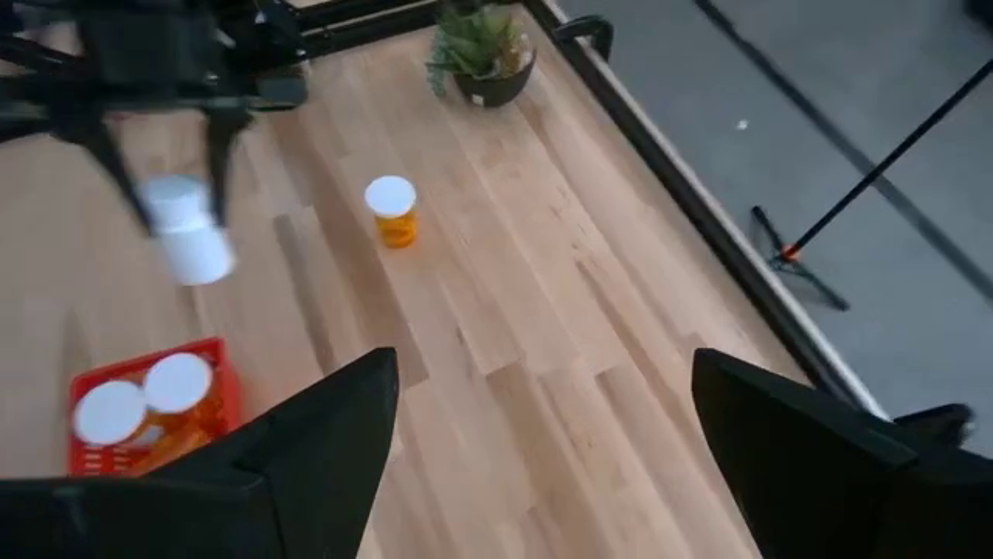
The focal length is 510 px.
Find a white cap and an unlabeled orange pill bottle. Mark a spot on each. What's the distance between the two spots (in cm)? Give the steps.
White cap: at (177, 379), depth ≈ 34.1 cm
Unlabeled orange pill bottle: at (391, 194), depth ≈ 46.7 cm
Gap in the image plane ≈ 18.9 cm
Depth gap = 46.7 - 34.1 = 12.6 cm
Distance = sqrt(gap in the image plane^2 + depth gap^2) = sqrt(18.9^2 + 12.6^2) = 22.7 cm
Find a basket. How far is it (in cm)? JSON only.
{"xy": [95, 460], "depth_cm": 37.4}
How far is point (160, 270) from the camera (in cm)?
49.3
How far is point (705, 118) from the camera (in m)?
1.784
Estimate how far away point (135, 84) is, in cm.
26.8
